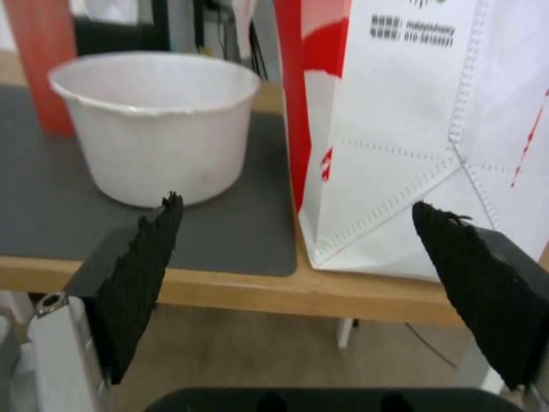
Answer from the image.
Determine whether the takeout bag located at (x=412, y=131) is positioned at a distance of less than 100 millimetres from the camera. No.
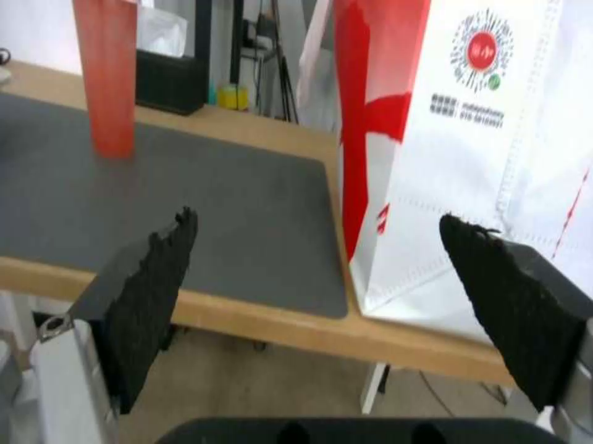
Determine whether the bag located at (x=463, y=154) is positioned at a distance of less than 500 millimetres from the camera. Yes.
